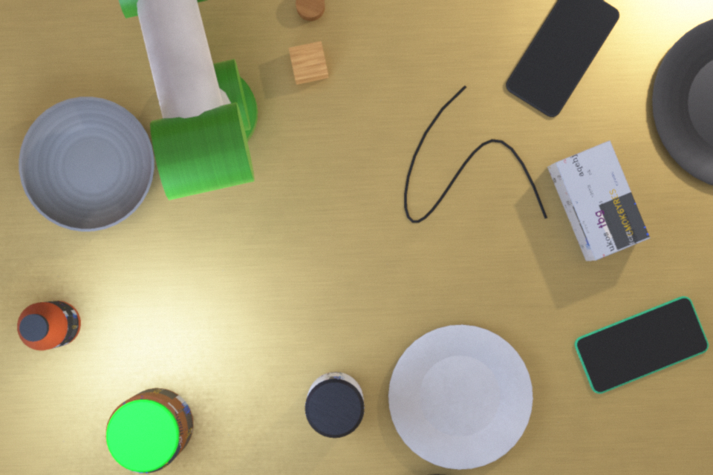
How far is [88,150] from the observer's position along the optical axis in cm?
182.4

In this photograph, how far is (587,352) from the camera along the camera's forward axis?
1.82m

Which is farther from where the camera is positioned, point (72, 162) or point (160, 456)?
point (72, 162)

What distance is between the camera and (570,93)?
1.82m

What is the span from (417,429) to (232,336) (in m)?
0.24

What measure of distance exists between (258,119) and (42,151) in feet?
0.84

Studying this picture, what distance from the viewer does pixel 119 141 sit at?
1.82 meters

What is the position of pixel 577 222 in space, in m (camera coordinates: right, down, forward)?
(0.255, -0.018, 1.775)

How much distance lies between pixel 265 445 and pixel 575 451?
1.203ft

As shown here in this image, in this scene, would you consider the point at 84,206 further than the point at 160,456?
Yes

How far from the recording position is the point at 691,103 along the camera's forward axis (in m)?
1.83

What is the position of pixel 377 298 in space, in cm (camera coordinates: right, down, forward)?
(2.5, 7.3, 182.6)

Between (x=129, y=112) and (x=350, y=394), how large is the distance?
0.42 m

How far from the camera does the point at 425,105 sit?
183.2 cm

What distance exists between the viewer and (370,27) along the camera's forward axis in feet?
6.02

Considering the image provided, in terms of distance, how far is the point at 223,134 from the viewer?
1491mm

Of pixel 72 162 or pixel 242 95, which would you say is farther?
pixel 72 162
